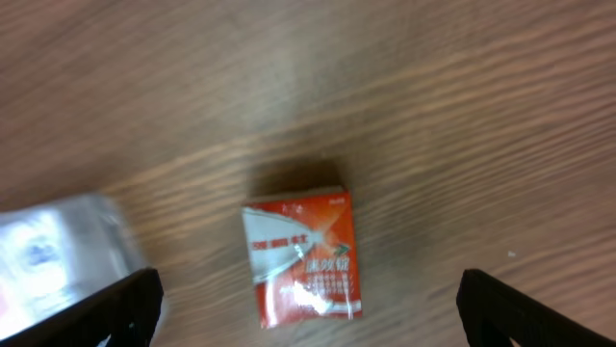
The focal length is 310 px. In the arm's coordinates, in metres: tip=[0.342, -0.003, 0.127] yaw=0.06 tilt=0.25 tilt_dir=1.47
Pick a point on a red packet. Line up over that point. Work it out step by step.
Red packet: at (298, 225)
Spot straight below the gripper: (299, 197)
Offset right in the image ≈ 0.000 m
Offset up in the image ≈ -0.018 m
Image right, in the arm's axes = (cos(yaw), sin(yaw)) = (cos(0.06), sin(0.06)) = (0.998, 0.060)
Image up, in the arm's axes = (-sin(yaw), cos(yaw)) = (-0.060, 0.998)
Move = offset right × image right + offset up × image up = 0.000 × (0.998, 0.060) + (-0.018) × (-0.060, 0.998) = (0.001, -0.018) m
Target = tip + move = (0.342, -0.003) + (0.001, -0.018) = (0.343, -0.021) m
Distance to move = √(0.001² + (-0.018)²) = 0.018 m
Lined up already (within 0.02 m)? 0.018 < 0.02, so yes
